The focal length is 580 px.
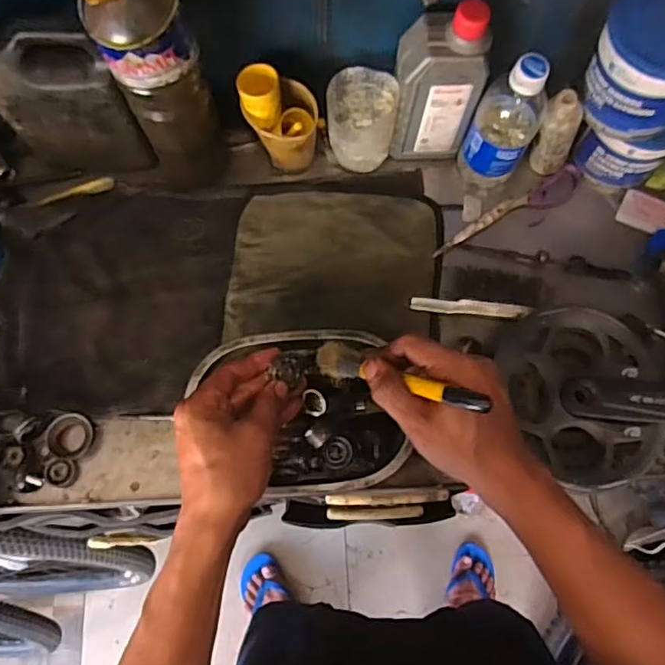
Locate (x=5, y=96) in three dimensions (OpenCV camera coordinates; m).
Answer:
(-0.298, -0.214, 0.551)

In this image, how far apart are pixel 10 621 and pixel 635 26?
51.18 inches

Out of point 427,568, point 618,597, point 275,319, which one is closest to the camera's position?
point 618,597

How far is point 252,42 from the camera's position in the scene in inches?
22.48

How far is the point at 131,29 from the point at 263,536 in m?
1.11

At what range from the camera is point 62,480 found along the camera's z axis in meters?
0.56

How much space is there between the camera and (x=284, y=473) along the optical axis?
1.800 feet

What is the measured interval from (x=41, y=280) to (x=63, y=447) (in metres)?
0.18

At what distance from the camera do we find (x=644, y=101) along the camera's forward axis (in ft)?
1.76

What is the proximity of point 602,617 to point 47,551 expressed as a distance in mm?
879

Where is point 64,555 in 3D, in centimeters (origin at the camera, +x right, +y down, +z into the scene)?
(-44.8, 37.5, 96.5)

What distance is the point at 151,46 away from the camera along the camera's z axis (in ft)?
1.51

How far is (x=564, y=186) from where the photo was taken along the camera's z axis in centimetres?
67.6

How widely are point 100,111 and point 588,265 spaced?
524 mm

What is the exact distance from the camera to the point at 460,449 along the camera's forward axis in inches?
15.62

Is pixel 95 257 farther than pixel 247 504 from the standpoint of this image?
Yes

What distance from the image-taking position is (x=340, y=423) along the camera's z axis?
55.3 cm

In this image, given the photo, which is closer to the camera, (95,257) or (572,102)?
(572,102)

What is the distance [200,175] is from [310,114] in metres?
0.14

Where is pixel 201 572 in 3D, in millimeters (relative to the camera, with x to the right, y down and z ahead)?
(-86, 159, 379)

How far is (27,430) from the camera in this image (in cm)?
57.4

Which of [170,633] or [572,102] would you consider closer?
[170,633]

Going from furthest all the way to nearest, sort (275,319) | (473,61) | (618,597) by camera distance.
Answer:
1. (275,319)
2. (473,61)
3. (618,597)
